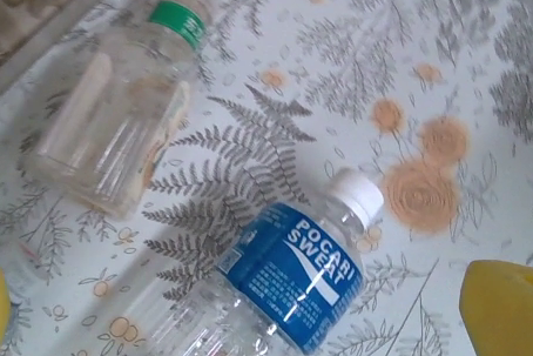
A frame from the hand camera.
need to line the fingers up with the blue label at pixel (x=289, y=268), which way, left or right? Looks like right.
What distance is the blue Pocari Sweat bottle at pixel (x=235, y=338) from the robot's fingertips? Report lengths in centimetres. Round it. About 18 cm from the blue Pocari Sweat bottle at pixel (x=235, y=338).
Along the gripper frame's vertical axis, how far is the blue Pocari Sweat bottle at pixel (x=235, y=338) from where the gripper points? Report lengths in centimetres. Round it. In the tool frame, the vertical correction needed to align with the blue Pocari Sweat bottle at pixel (x=235, y=338) is 15 cm down.
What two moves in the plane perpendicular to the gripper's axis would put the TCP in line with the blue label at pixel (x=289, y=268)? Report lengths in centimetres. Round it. The alignment correction needed for the blue label at pixel (x=289, y=268) in the gripper's frame is 3 cm right and 8 cm down.
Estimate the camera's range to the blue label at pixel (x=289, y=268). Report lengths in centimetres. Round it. That's 21 cm.
